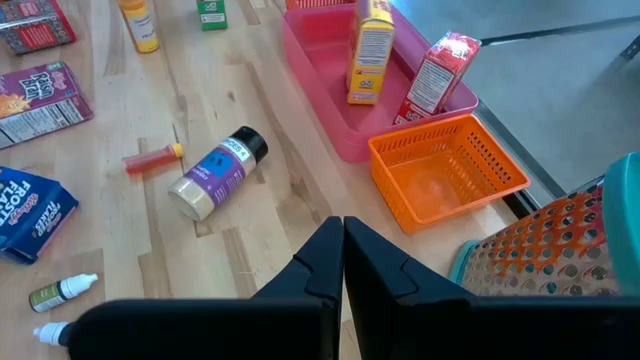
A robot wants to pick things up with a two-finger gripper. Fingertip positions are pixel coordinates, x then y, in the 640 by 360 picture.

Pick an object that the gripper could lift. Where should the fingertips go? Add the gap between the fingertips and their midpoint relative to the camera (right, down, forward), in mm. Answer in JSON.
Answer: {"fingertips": [[155, 144], [159, 178]], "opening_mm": 52, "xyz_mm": [-187, -21, 379]}

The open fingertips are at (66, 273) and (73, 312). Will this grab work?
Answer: Yes

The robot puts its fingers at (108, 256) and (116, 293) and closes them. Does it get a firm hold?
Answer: No

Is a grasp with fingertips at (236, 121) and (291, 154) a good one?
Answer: No

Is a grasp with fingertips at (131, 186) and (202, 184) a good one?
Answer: No

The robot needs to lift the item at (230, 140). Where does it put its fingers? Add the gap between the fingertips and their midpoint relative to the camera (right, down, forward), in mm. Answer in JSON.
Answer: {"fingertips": [[182, 170], [244, 209]], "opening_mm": 85, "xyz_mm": [-113, 11, 351]}

